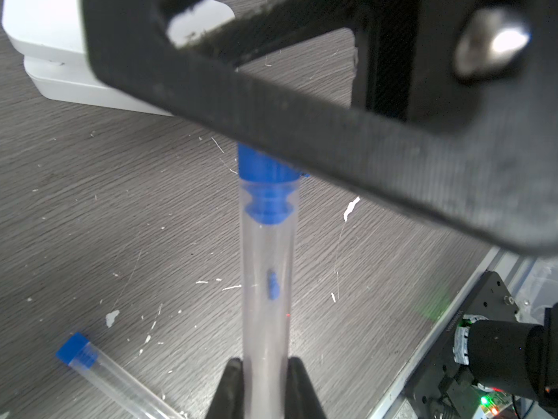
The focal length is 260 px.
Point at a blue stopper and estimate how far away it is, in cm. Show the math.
Position in the image: (75, 350)
Opposite edges: (66, 342), (91, 366)
Span in pixels = sqrt((91 - 66)^2 + (366 - 342)^2) = 35 px
Physical span ≈ 2.1 cm
Distance = focal length * physical span / span in pixels = 260 * 2.1 / 35 = 15.6 cm
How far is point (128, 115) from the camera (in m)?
0.22
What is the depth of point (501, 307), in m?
0.33
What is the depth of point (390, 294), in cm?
28.4
